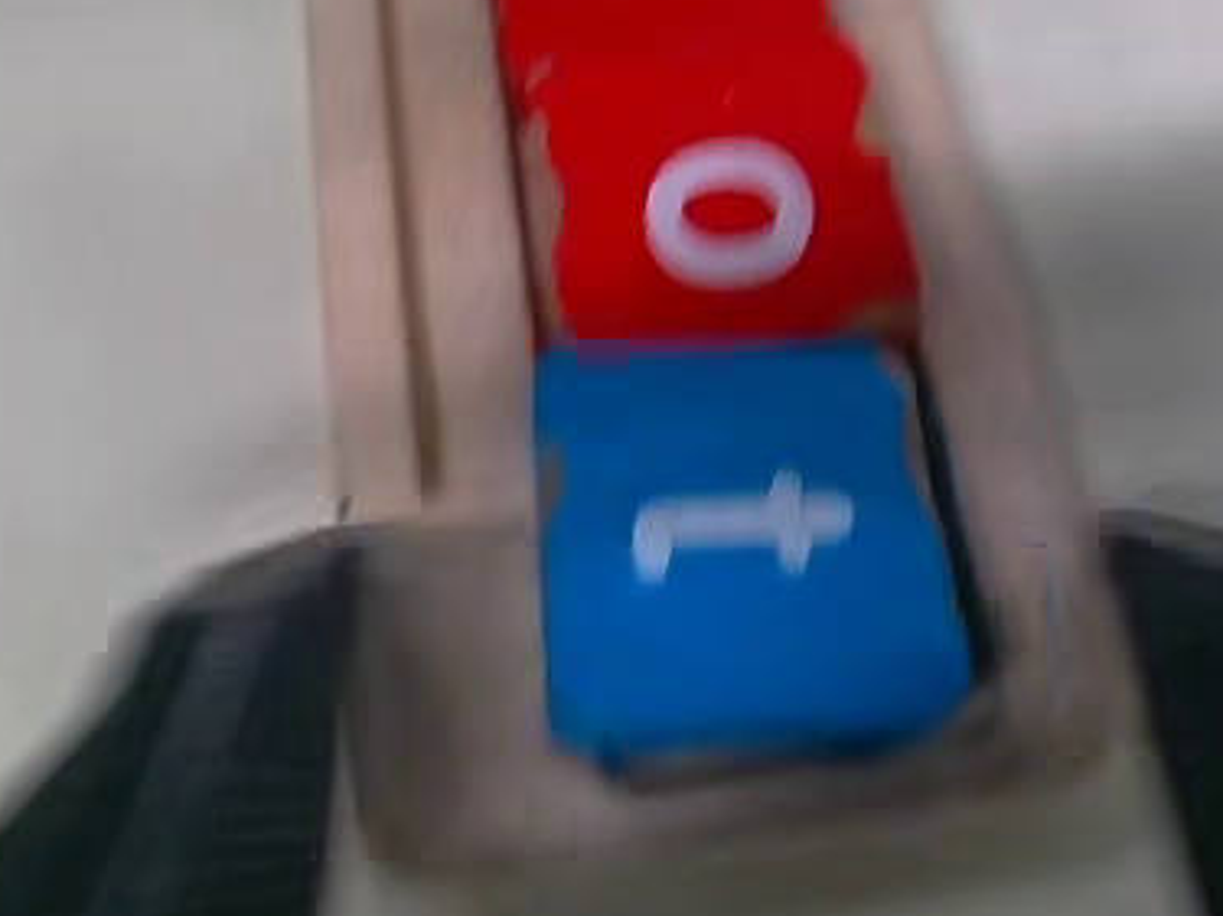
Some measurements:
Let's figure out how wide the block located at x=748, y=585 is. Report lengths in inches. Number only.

1.2

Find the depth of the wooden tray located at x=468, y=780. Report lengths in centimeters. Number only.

9.7

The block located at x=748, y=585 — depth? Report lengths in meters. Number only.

0.094

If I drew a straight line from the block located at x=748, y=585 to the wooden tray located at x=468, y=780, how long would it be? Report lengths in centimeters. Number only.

2.6

